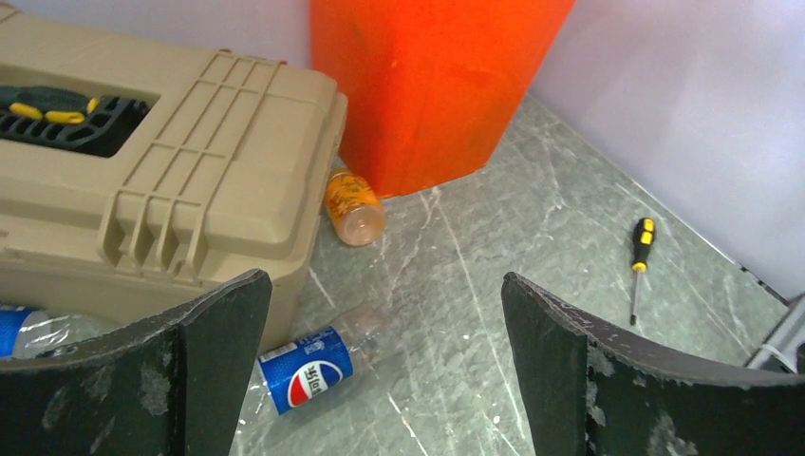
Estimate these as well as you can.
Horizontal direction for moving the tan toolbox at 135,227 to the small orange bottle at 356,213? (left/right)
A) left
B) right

B) right

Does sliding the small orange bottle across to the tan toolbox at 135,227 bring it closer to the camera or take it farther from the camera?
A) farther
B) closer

B) closer

